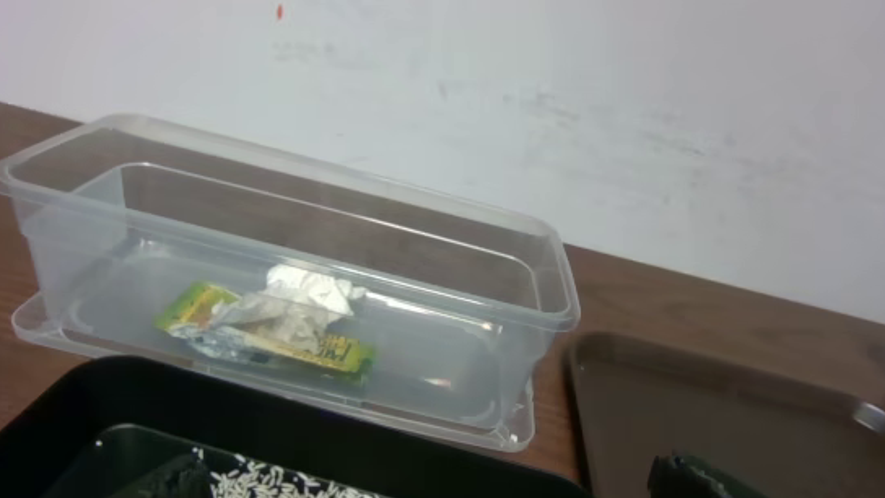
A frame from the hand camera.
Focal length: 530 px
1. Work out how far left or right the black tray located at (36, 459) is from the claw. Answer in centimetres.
left by 17.4 centimetres
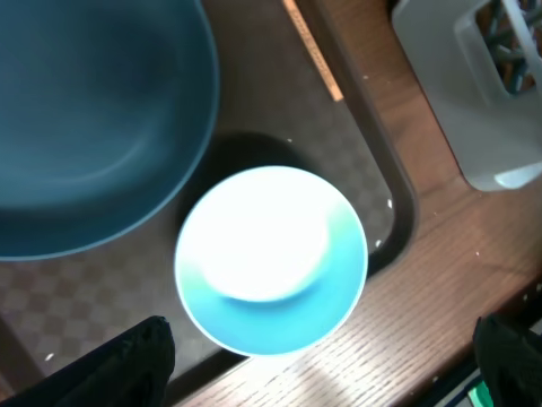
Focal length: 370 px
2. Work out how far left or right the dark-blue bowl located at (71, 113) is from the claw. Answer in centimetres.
left by 16.2 centimetres
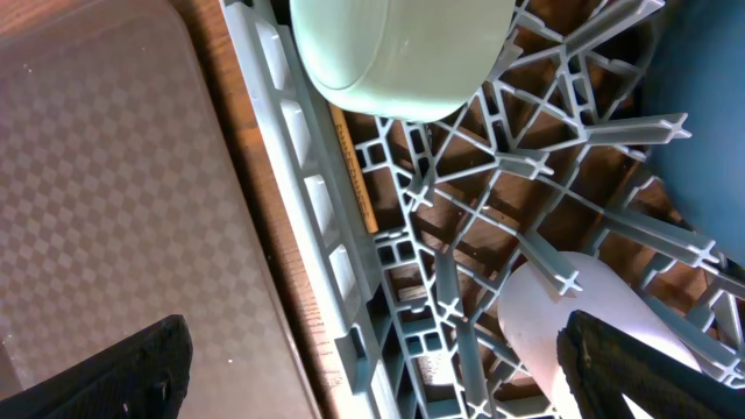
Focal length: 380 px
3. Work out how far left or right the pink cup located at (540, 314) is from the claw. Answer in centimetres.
right by 8.5 centimetres
